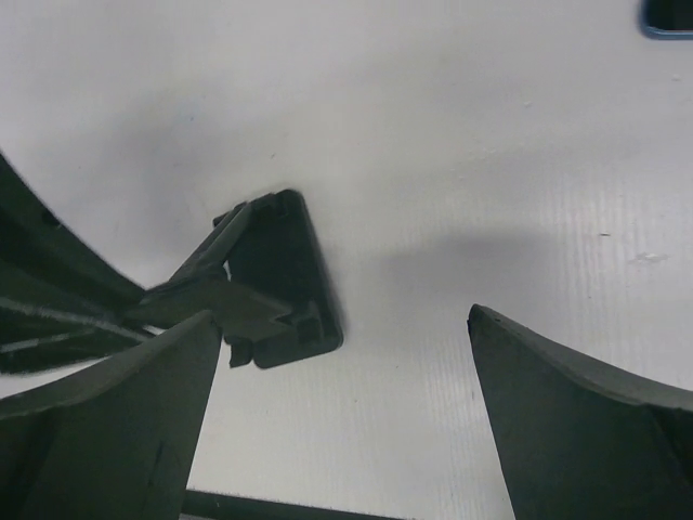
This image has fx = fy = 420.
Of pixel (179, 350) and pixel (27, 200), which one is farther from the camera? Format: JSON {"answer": "pixel (27, 200)"}
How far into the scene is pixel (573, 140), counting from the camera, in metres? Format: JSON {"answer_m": 0.231}
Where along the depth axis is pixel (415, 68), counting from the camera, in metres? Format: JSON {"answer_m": 0.259}
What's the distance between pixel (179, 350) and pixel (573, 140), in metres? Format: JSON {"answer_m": 0.226}
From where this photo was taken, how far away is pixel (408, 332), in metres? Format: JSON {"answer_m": 0.274}
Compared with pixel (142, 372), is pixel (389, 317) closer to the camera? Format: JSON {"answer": false}
